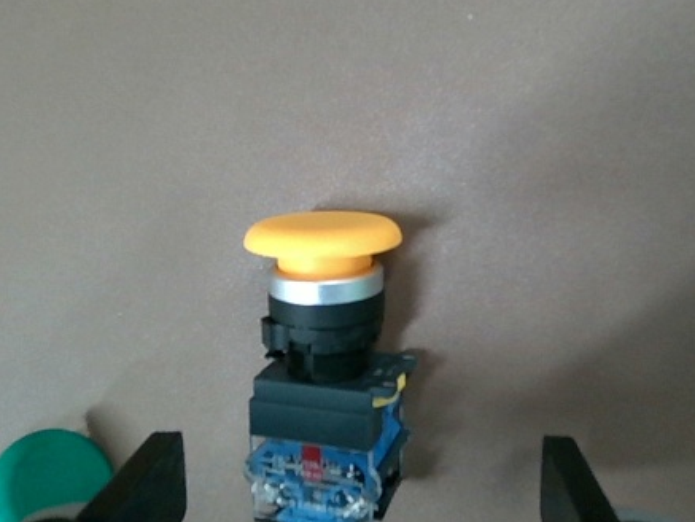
### Please tell me the depth of pixel (489, 51) as seen from the camera. [cm]
Roughly 15.6cm from the viewpoint.

### camera to the button at (323, 349) distance pls
[cm]
I'd estimate 15.2cm.

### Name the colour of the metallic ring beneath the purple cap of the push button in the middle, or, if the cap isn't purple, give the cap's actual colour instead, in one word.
Yellow

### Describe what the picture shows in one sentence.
A yellow mushroom-head push button with a black and blue switch body lies on a plain greyish-brown surface between two dark gripper fingers, with a round green object at the lower left.

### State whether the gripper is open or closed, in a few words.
The gripper is open.

